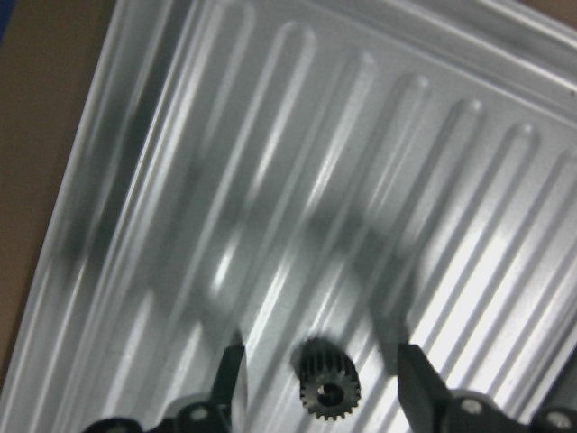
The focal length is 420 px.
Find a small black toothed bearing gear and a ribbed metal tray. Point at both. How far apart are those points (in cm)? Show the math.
Small black toothed bearing gear: pixel (327, 374), depth ≈ 14.6 cm
Ribbed metal tray: pixel (347, 171), depth ≈ 14.2 cm
Difference across the image ≈ 7.1 cm
Depth difference = 14.6 − 14.2 = 0.4 cm
Straight-line distance = √(difference across the image² + depth difference²) = √(7.1² + 0.4²) = 7.1 cm
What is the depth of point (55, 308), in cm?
15.1
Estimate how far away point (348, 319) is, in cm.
15.4
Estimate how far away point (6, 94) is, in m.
0.135
